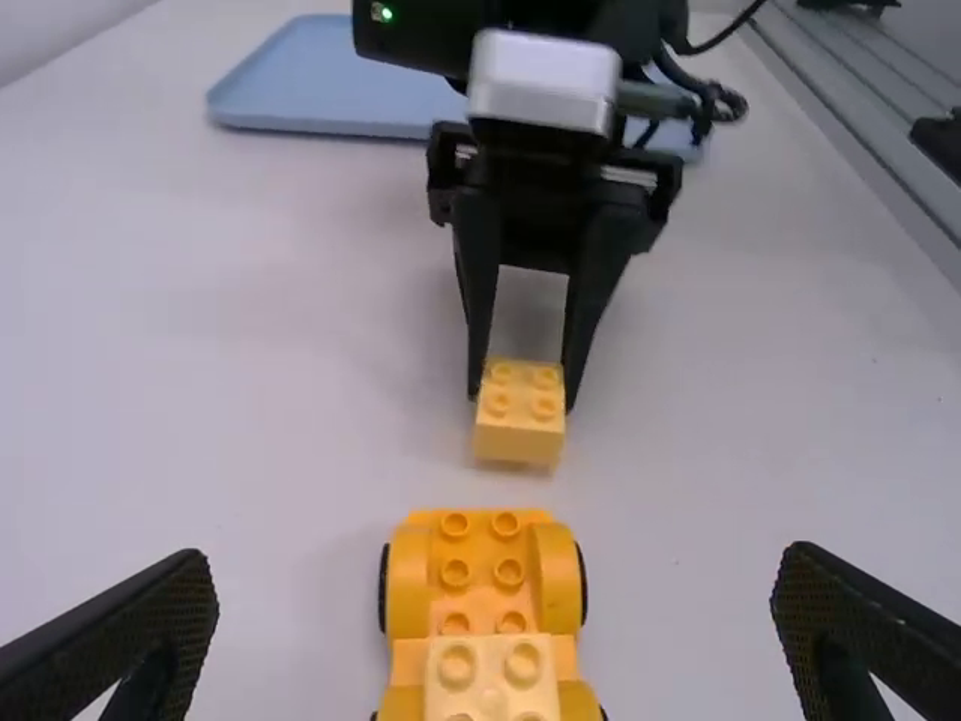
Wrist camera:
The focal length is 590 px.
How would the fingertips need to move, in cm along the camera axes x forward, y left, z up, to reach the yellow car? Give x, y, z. (7.8, 0.4, -3.3)
